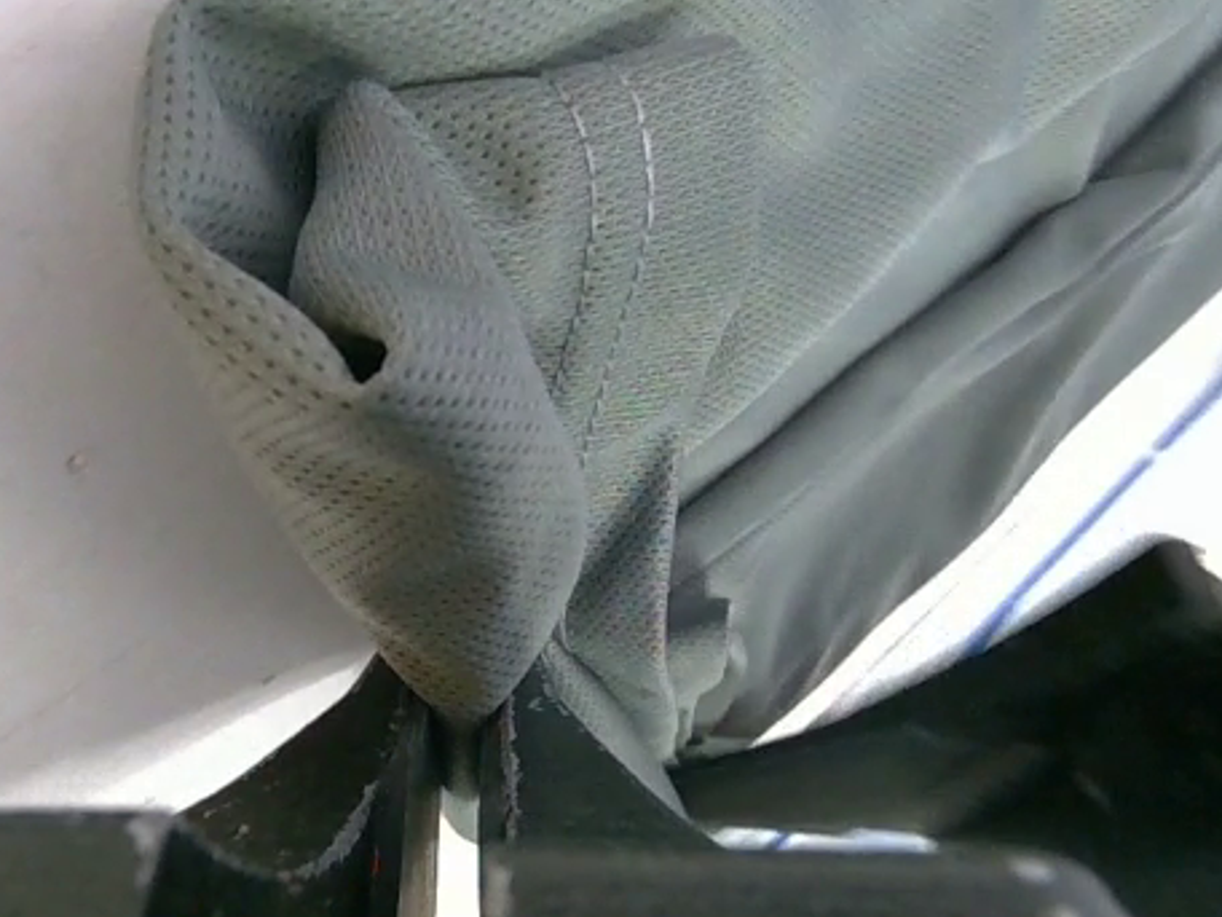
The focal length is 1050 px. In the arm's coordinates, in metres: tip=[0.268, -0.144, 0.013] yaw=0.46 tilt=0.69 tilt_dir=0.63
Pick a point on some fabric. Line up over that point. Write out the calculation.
Fabric: pixel (655, 239)
Going straight down, the gripper lands at: (446, 609)
Gap right in the image ≈ 0.028 m
Gap up in the image ≈ 0.053 m
Image right, in the arm's axes = (cos(yaw), sin(yaw)) = (cos(0.46), sin(0.46)) = (0.896, 0.444)
Image up, in the arm's axes = (-sin(yaw), cos(yaw)) = (-0.444, 0.896)
Move = gap right * image right + gap up * image up = 0.028 * (0.896, 0.444) + 0.053 * (-0.444, 0.896) = (0.002, 0.060) m
New position = tip + move = (0.268, -0.144) + (0.002, 0.060) = (0.270, -0.084) m
Length of the move = sqrt(0.002^2 + 0.060^2) = 0.060 m
Already lined up (within 0.02 m)? 0.060 >= 0.02, so no
